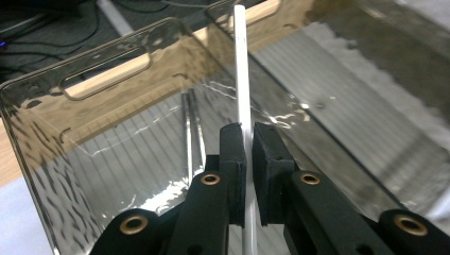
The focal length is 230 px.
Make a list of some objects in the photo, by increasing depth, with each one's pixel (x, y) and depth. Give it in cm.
clear plastic bin: [106, 131], 23.7 cm
clear plastic bin: [368, 81], 28.1 cm

